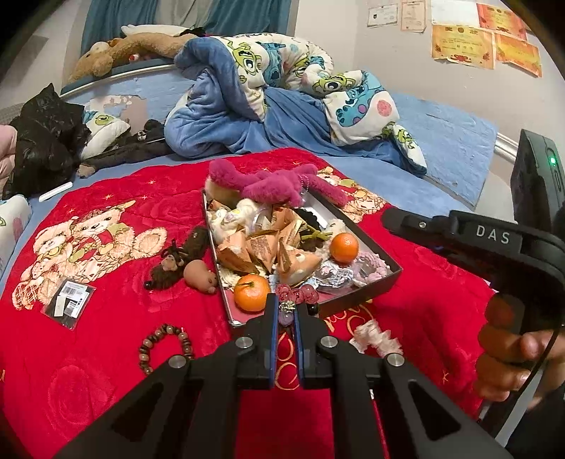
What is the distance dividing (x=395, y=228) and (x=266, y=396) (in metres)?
0.178

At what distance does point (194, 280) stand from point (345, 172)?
1.975 feet

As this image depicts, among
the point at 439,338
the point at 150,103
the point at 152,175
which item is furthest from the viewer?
the point at 150,103

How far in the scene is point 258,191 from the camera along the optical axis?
0.306 meters

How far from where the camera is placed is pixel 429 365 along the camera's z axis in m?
0.161

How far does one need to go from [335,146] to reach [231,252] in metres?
0.860

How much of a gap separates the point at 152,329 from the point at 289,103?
953mm

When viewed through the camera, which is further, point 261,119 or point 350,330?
point 261,119

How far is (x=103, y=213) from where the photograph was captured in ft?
1.208

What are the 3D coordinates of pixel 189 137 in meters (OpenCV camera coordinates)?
(-0.336, -0.337, 0.687)

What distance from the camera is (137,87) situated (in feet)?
2.668

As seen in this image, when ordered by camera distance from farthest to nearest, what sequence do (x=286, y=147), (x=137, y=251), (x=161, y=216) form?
1. (x=286, y=147)
2. (x=161, y=216)
3. (x=137, y=251)

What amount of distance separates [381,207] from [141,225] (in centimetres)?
50.4

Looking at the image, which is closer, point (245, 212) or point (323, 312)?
point (323, 312)

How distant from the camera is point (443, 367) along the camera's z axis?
155 mm

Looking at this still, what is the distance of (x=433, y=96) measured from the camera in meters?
0.741

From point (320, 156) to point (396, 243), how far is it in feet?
1.912

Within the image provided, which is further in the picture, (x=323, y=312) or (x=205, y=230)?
(x=205, y=230)

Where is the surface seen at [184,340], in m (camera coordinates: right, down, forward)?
(-0.097, 0.107, 0.177)

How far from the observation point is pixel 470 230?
0.079 meters

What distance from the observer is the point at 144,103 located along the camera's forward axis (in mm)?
890

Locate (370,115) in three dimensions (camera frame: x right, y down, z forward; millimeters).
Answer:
(378, -505, 800)

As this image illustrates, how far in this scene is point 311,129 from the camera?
884 mm
